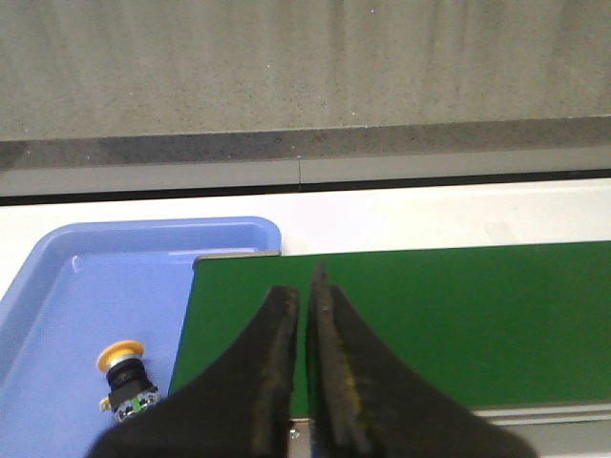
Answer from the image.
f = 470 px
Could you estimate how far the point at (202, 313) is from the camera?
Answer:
37.7 centimetres
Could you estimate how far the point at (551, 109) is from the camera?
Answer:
56.4 centimetres
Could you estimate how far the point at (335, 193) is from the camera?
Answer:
60.6 centimetres
